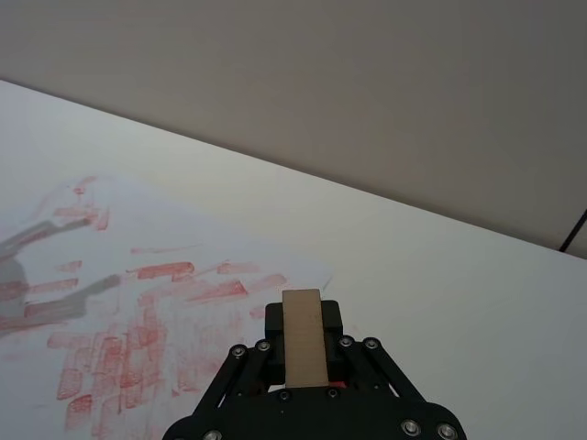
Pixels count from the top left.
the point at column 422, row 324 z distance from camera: 0.26 m.
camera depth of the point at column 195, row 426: 0.10 m.
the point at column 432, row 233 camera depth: 0.34 m.
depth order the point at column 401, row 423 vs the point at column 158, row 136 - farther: The point at column 158, row 136.
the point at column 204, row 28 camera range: 0.37 m.
